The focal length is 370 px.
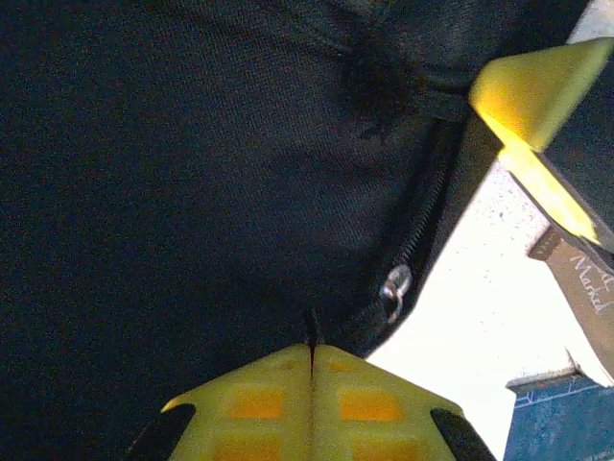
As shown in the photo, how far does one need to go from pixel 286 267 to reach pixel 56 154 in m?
0.089

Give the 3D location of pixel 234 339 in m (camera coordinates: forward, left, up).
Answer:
(0.153, 0.030, -0.045)

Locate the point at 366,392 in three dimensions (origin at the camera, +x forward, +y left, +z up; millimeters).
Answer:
(70, -11, -31)

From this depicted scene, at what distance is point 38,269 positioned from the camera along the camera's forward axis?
0.125 m

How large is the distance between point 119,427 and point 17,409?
0.035m

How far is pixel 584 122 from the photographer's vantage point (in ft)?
0.333

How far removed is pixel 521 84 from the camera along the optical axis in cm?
11.6

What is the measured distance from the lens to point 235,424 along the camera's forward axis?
2.38 inches

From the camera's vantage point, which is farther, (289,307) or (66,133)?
(289,307)

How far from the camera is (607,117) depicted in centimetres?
10.0

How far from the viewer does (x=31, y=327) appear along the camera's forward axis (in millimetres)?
128

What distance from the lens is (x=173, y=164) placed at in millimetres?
130

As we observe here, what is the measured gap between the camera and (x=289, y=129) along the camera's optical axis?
0.137 meters

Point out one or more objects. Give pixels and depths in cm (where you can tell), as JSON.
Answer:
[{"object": "zipper ring", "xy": [394, 285]}, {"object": "backpack", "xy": [192, 192], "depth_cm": 13.5}]

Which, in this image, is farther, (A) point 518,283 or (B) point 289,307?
(A) point 518,283

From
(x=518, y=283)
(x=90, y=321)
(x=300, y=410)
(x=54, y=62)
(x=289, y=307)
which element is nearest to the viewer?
(x=300, y=410)

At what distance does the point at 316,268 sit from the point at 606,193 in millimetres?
100

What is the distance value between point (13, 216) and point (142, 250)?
4.0cm
